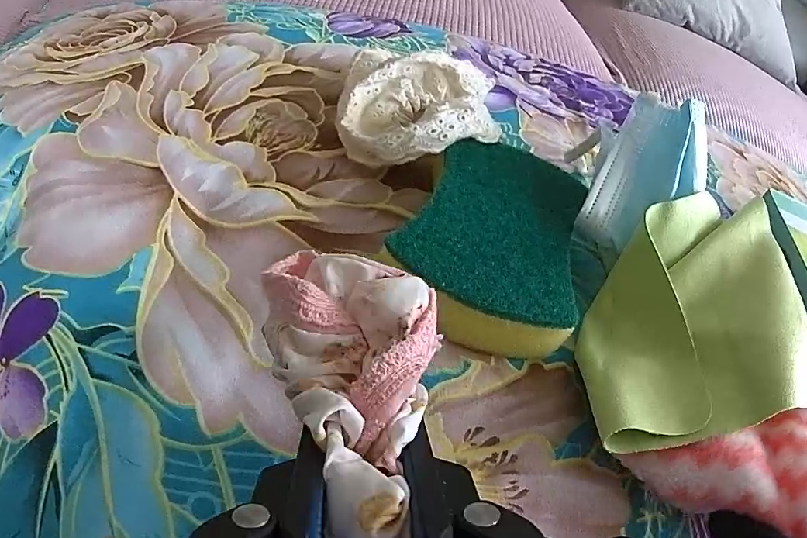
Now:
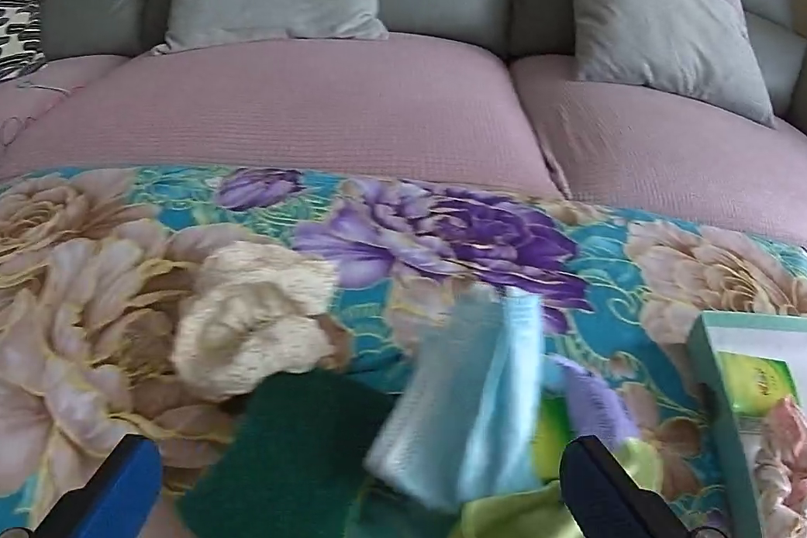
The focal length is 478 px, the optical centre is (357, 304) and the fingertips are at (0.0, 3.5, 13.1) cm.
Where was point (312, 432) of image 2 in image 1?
[516, 189]
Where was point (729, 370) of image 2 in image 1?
[794, 237]
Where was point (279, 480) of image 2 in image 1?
[497, 224]
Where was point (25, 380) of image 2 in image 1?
[129, 153]
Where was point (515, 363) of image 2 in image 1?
[695, 144]
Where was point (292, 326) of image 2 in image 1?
[476, 103]
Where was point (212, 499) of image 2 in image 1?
[434, 239]
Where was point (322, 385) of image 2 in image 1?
[509, 155]
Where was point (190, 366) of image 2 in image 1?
[364, 129]
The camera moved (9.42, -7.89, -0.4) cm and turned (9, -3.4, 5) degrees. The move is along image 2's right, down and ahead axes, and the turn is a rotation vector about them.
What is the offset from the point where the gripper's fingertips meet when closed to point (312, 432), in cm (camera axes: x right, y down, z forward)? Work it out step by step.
Same point in image 1: (516, 189)
Lens distortion: small
With the camera's turn undone = (516, 189) rotated by (-9, 3.4, -5) degrees = (536, 250)
Disparity in x = 536 - 312 = 224 px
Pixels from centre = 536 - 357 = 179 px
Depth = (focal length × move right - pixels from centre × move ahead) / disparity = (478 × 9.42 - 179 × (-0.4)) / 224 = (4502.76 - (-71.6)) / 224 = 4574.36 / 224 = 20.4 cm
Right of the camera ≈ -2.0 cm
Down from the camera ≈ 5.6 cm
From the fingertips = (right, down, depth) - fingertips = (-2.0, 5.6, 20.4) - (0.0, 3.5, 13.1) = (-2.0, 2.1, 7.3) cm
Between the fingers? no
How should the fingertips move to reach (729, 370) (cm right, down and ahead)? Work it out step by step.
Same point in image 1: (794, 237)
Lens distortion: too large to triangulate
Depth by eye ≈ 21.7 cm
Right of the camera ≈ 21.9 cm
Down from the camera ≈ 3.9 cm
From the fingertips = (right, down, depth) - fingertips = (21.9, 3.9, 21.7) - (0.0, 3.5, 13.1) = (21.9, 0.4, 8.6) cm
Between the fingers? no
